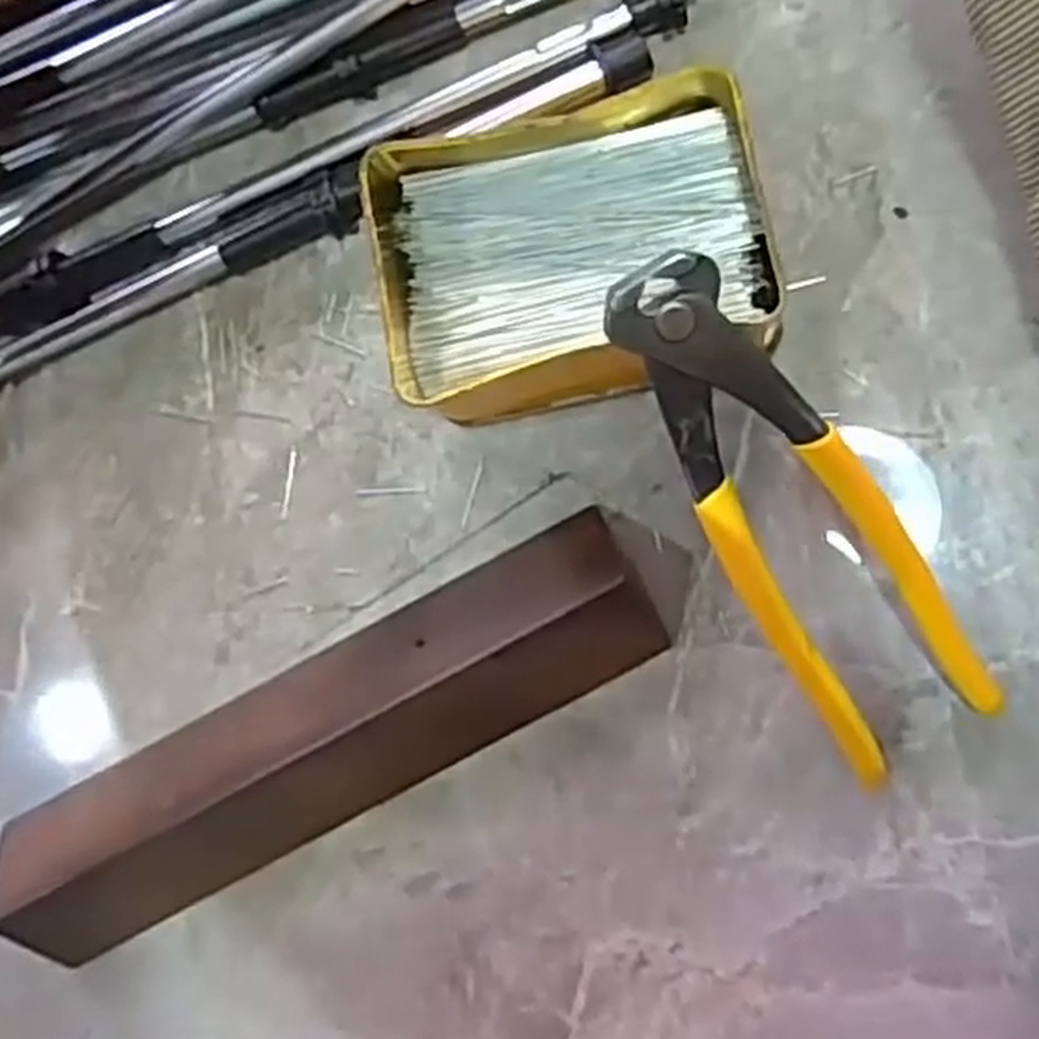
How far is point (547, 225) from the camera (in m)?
0.295
